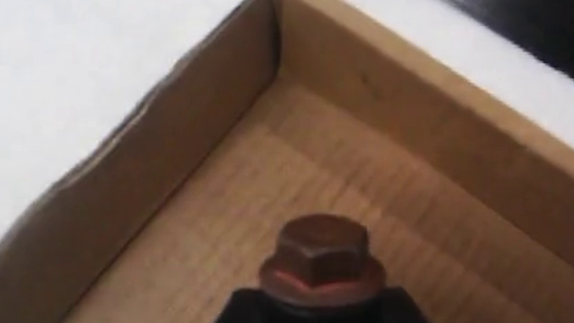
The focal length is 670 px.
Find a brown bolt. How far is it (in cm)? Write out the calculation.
Location: (321, 267)
Edge pixels: (266, 260), (376, 260)
Size in the image = 376 - 266 = 110 px
True size ≈ 1.8 cm
Distance from the camera = focal length × true size / size in the image = 670 × 1.8 / 110 = 11.0 cm
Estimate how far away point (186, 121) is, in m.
0.16
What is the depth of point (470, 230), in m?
0.18
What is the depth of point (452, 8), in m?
0.20
